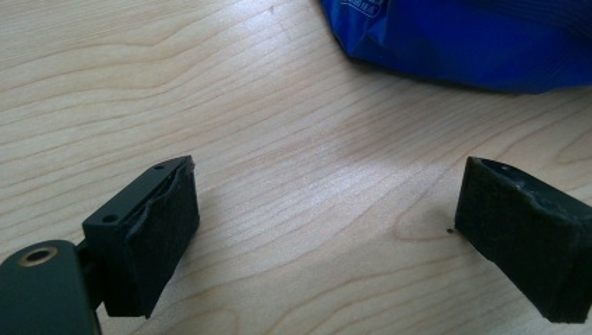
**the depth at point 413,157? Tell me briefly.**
It's about 0.111 meters away.

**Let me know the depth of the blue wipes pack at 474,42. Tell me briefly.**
Estimated at 0.097 meters.

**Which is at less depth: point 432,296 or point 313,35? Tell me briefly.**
Point 432,296 is nearer.

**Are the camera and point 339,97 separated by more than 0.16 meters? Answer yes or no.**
No.

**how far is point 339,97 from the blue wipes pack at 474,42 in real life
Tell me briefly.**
Around 0.049 meters.

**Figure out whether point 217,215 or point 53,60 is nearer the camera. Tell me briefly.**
Point 217,215 is closer.

